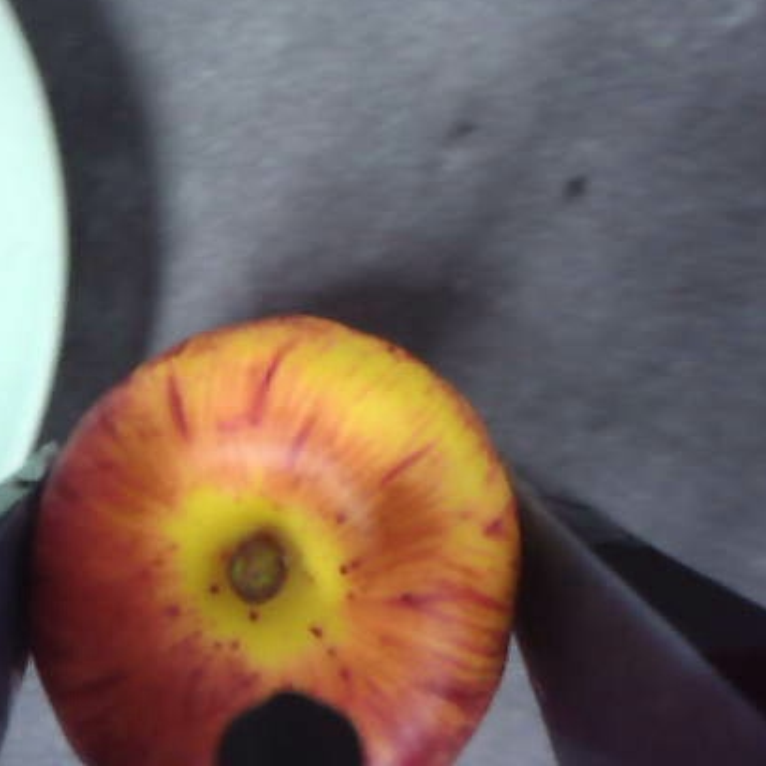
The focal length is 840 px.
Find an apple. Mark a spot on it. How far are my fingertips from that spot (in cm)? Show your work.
Where the fingertips would meet: at (276, 476), depth ≈ 13.4 cm
Apple: at (276, 514), depth ≈ 10.1 cm
Forward = object depth - fingertip depth = 10.1 - 13.4 = -3.3 cm
Right of the fingertips ≈ 0.0 cm
Down from the fingertips ≈ -0.2 cm
Total distance = √(forward² + right² + down²) = √((-3.3)² + 0.0² + (-0.2)²) = 3.3 cm
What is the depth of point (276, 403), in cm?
10.4
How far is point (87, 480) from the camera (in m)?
0.11
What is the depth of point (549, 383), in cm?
16.9
